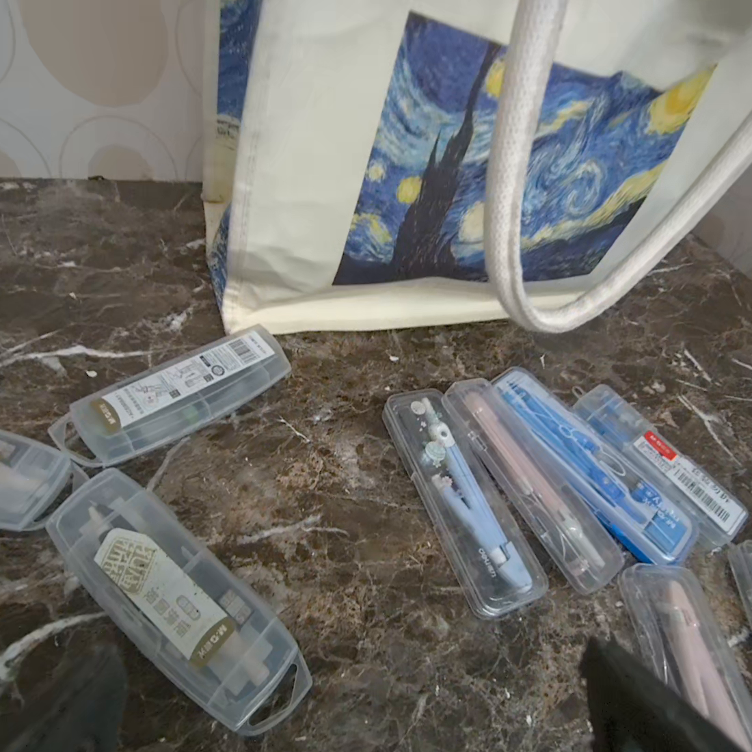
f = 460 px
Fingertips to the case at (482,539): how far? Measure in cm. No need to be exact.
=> Around 18 centimeters, I'd say.
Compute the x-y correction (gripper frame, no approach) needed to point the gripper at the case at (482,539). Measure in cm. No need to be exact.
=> The alignment correction needed for the case at (482,539) in the gripper frame is 7 centimeters right and 9 centimeters down.
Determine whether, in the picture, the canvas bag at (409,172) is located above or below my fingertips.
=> In the picture, the canvas bag at (409,172) is above the fingertips.
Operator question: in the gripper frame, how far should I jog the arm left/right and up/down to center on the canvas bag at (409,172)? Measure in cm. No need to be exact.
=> The gripper should go 3 centimeters right and 8 centimeters up.
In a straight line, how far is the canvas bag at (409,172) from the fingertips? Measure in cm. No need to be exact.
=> Roughly 22 centimeters.
